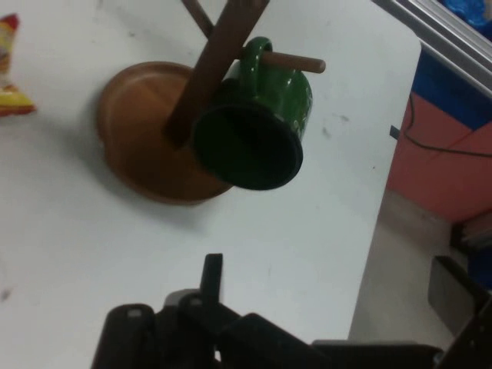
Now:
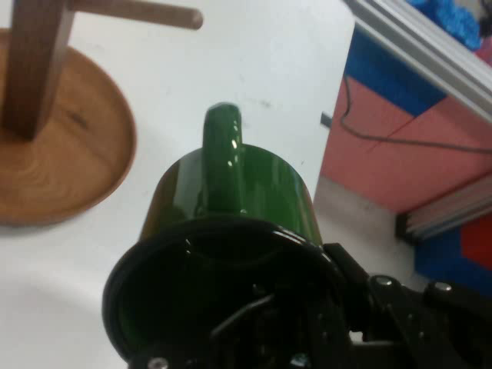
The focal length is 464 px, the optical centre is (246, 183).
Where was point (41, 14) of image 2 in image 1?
[218, 61]
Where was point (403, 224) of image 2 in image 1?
[458, 233]
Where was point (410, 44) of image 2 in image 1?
[471, 65]
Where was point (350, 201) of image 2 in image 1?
[406, 208]
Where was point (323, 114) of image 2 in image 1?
[391, 127]
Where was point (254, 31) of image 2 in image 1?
[335, 57]
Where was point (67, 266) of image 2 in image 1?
[204, 233]
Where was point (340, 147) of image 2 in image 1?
[400, 156]
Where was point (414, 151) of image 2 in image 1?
[472, 162]
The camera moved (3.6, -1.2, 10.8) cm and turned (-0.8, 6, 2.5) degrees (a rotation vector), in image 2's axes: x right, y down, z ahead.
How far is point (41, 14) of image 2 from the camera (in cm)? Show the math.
Match in image 1: (218, 61)
Lens distortion: small
With the camera's turn undone = (218, 61) rotated by (0.8, -6, -2.5) degrees = (163, 55)
Shift in x = 163 - 41 = 122 px
Pixels from centre = 163 - 246 = -83 px
Depth = (focal length × move right - pixels from centre × move ahead) / shift = (464 × 3.6 - (-83) × 10.8) / 122 = (1670.4 - (-896.4)) / 122 = 2566.8 / 122 = 21.0 cm
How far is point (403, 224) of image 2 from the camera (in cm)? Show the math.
Match in image 1: (458, 233)
Lens distortion: small
With the camera's turn undone = (458, 233) rotated by (0.8, -6, -2.5) degrees = (403, 217)
Shift in y = 217 - 224 = -7 px, too small to triangulate
Depth by eye ≈ 129.8 cm
